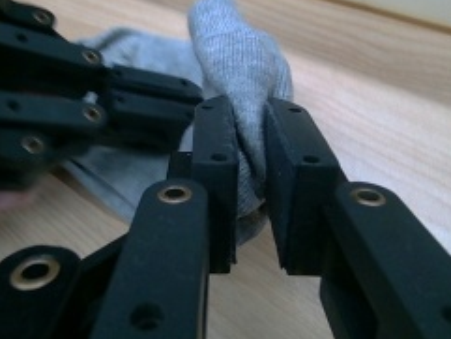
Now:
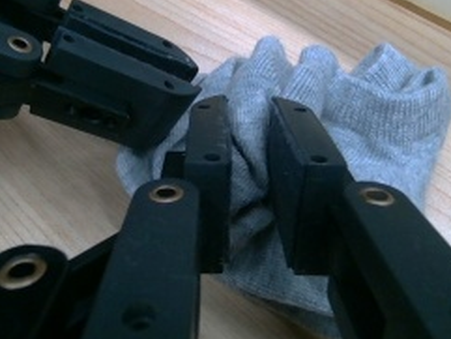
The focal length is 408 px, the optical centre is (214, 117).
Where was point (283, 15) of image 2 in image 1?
[178, 8]
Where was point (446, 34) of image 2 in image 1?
out of view
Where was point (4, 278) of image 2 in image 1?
on the gripper
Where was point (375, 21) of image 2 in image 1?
out of view
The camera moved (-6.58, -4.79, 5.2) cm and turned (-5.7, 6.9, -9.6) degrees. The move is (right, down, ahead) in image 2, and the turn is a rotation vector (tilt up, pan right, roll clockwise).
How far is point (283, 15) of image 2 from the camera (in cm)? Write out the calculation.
Same point in image 1: (178, 8)
Lens distortion: small
Corrected for the turn = (178, 8) rotated by (5.7, -6.9, 9.6) degrees = (149, -48)
Disparity in x = 149 − 283 = -134 px
Pixels from centre = 149 − 214 = -65 px
Depth = (focal length × move right − pixels from centre × move ahead) / disparity = (408 × (-6.58) − (-65) × 5.2) / (-134) = (-2684.64 − (-338)) / (-134) = -2346.64 / (-134) = 17.5 cm
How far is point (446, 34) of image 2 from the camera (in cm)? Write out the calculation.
Same point in image 1: out of view, so can't triangulate
Depth by eye ≈ 16.7 cm
